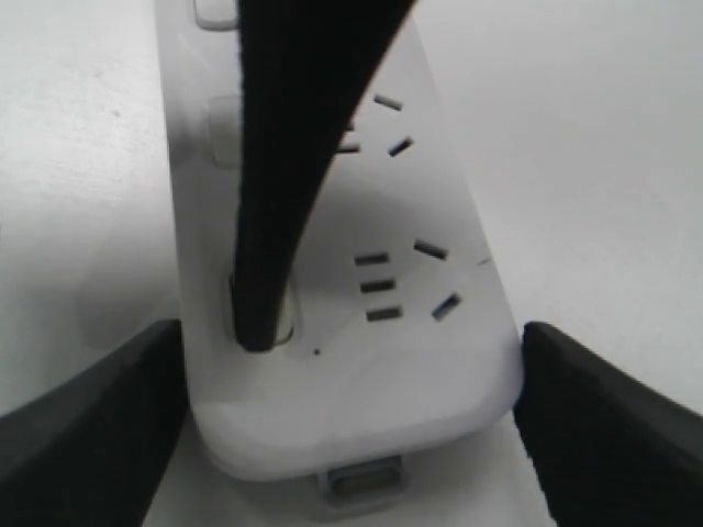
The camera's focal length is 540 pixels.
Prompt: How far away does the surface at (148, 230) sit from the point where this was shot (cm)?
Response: approximately 14.7 centimeters

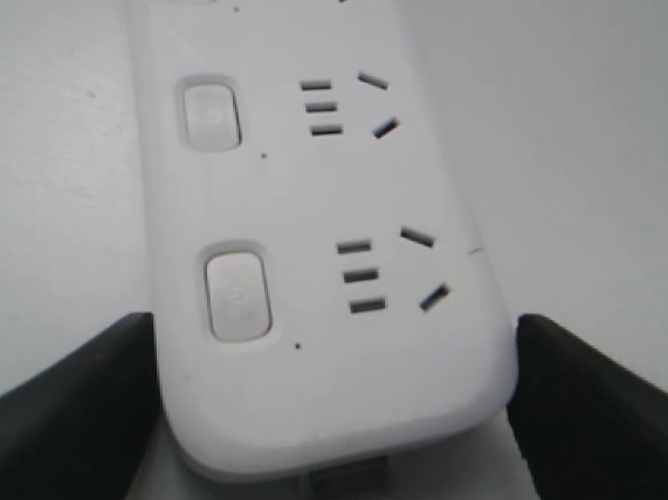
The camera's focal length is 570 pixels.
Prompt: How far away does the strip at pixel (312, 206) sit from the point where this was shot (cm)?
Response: approximately 12.0 centimeters

